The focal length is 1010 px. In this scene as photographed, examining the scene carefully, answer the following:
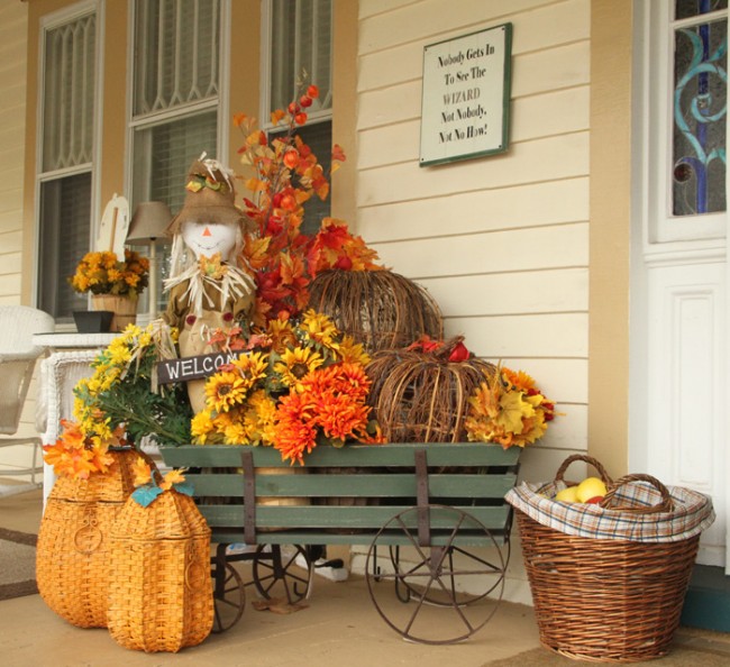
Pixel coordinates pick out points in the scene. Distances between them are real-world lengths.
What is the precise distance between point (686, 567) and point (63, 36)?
496 cm

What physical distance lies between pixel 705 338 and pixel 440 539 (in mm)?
1028

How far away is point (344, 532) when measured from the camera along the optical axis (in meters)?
2.89

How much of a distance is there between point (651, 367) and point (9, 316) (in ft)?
11.4

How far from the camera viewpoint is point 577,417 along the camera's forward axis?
319 cm

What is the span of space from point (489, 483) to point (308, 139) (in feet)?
7.25

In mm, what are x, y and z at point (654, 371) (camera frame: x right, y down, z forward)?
(903, 118, 3141)

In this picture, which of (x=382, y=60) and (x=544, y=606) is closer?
(x=544, y=606)

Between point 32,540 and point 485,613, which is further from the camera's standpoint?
point 32,540

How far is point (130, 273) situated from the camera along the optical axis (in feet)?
14.9

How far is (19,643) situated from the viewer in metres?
2.82

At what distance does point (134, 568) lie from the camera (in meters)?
2.64

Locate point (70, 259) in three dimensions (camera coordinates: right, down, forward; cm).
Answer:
(-175, -44, 596)

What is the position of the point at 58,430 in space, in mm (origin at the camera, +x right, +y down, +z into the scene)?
(-1164, 370, 3824)

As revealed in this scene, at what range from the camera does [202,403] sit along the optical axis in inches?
119

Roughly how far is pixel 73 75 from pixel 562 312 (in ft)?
12.8

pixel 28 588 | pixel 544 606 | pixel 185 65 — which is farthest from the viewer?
pixel 185 65

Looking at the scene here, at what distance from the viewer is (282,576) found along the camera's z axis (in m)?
3.27

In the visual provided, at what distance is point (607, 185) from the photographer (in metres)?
3.14

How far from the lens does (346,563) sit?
3812mm

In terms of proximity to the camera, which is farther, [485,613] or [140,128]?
[140,128]

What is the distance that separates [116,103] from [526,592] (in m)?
3.62

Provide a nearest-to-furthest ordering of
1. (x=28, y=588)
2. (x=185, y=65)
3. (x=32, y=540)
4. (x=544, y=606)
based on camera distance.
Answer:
(x=544, y=606), (x=28, y=588), (x=32, y=540), (x=185, y=65)
